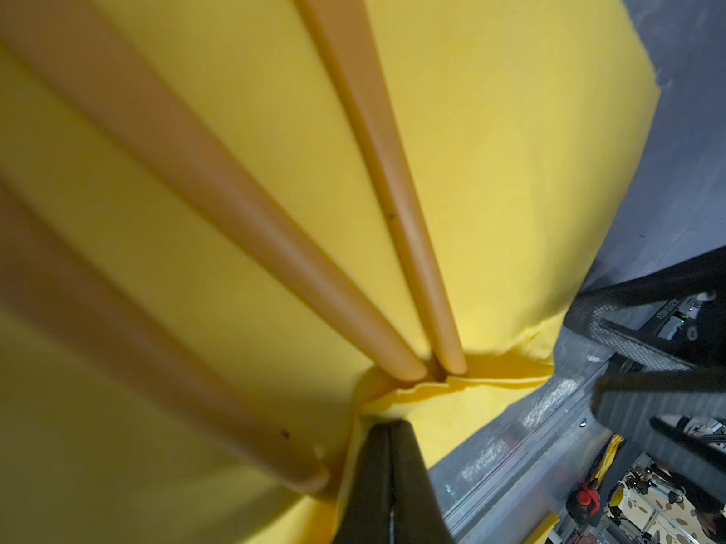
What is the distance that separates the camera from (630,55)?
7.7cm

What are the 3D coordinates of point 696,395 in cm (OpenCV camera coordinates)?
(9.6, 3.3, 8.1)

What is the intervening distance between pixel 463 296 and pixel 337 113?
2.23 inches

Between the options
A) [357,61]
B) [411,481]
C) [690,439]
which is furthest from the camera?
[690,439]

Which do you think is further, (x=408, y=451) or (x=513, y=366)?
(x=513, y=366)

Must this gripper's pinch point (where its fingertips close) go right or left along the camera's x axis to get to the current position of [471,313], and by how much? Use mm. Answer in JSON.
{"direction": "right", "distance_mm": 26}

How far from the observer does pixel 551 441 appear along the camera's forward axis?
250 mm

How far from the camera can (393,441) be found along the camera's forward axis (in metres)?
0.083

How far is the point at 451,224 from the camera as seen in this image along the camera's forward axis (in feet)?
0.230

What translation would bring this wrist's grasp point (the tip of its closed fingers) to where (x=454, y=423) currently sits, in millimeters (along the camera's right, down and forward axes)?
(25, -1, 10)

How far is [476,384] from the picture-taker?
98mm

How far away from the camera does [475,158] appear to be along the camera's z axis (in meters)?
0.064

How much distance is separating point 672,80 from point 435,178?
0.361ft

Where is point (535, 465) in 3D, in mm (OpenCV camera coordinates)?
(148, 155, 253)

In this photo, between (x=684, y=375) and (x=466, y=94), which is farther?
(x=684, y=375)

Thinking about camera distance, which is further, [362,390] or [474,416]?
[474,416]

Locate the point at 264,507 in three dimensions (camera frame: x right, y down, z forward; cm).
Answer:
(-2.4, 5.4, 7.8)

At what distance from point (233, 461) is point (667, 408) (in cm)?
12.1

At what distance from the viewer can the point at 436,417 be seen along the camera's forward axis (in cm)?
9.7

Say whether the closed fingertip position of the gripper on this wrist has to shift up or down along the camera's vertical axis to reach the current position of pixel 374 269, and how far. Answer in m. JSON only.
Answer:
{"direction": "up", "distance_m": 0.050}

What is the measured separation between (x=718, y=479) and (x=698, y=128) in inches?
5.49

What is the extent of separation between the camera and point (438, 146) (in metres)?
0.059

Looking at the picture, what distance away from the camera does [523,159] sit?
0.231ft

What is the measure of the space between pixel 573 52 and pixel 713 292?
12.0 cm

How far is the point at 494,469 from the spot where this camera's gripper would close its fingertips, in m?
0.145

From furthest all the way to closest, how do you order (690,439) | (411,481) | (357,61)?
(690,439), (411,481), (357,61)

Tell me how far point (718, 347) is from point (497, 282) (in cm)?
12.0
